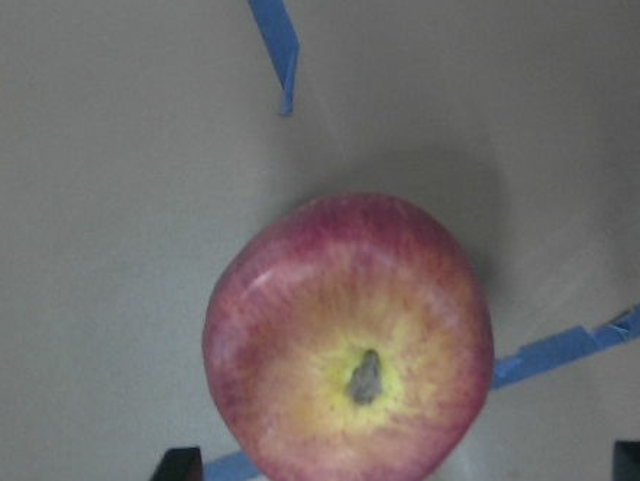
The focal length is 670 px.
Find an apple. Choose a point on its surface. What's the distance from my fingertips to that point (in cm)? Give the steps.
Where the fingertips would meet: pixel (402, 459), depth ≈ 16.0 cm
Apple: pixel (348, 354), depth ≈ 14.7 cm
Ahead = object depth − fingertip depth = 14.7 − 16.0 = -1.3 cm
Right of the fingertips ≈ -1.3 cm
Down from the fingertips ≈ -2.8 cm
Distance = √(ahead² + right² + down²) = √((-1.3)² + (-1.3)² + (-2.8)²) = 3.3 cm
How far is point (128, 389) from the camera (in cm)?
22.3
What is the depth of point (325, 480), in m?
0.151
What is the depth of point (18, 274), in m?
0.222
